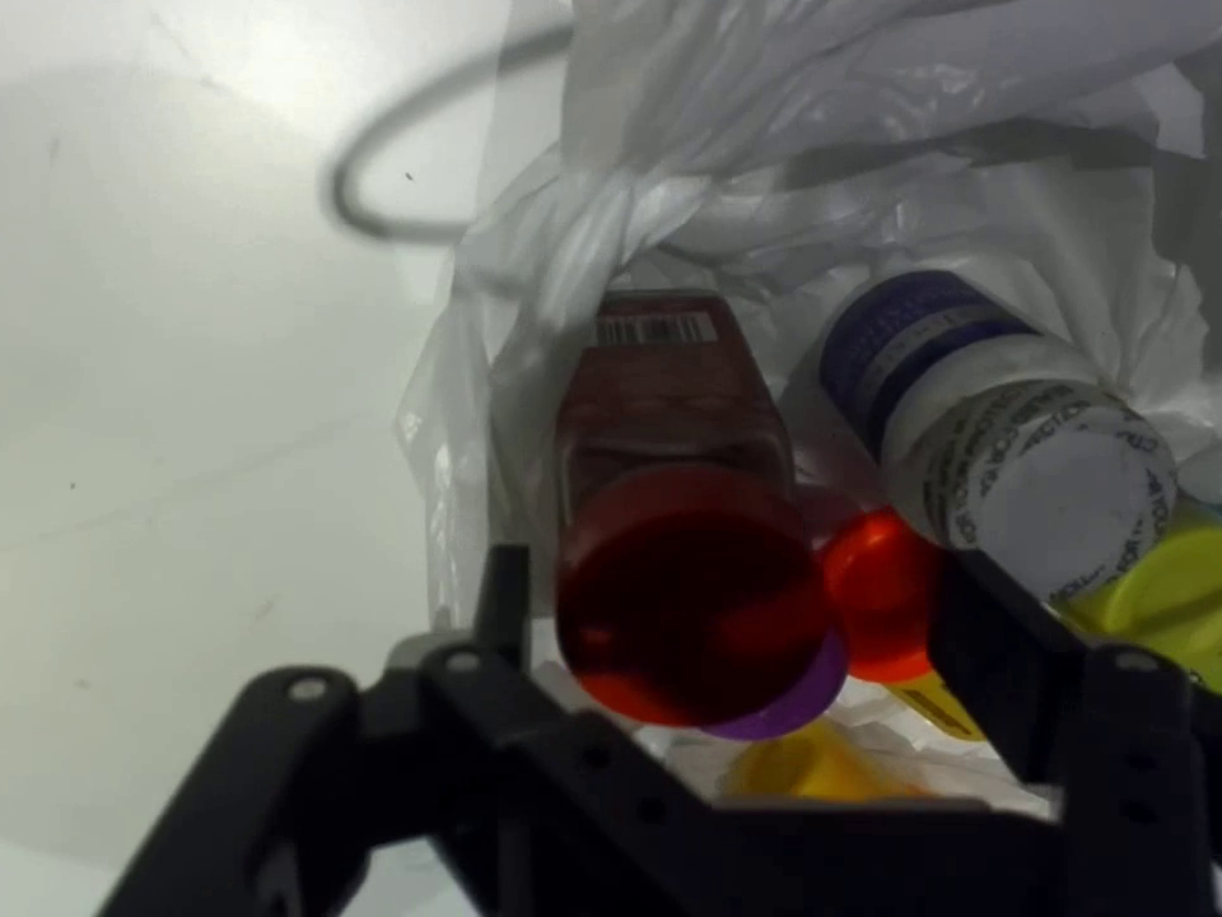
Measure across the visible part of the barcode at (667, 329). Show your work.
Physical size ≈ 2.5 cm
Endpoints: (595, 333), (714, 327)
Size in pixels = sqrt((714 - 595)^2 + (333 - 327)^2) = 119 px
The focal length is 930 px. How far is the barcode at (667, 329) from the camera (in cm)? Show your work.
Distance = focal length * physical size / size in pixels = 930 * 2.5 / 119 = 19.5 cm
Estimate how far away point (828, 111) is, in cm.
18.8
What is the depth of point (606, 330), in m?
0.203
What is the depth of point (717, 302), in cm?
21.5
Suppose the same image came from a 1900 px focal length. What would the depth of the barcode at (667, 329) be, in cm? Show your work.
Distance = focal length * physical size / size in pixels = 1900 * 2.5 / 119 = 39.9 cm
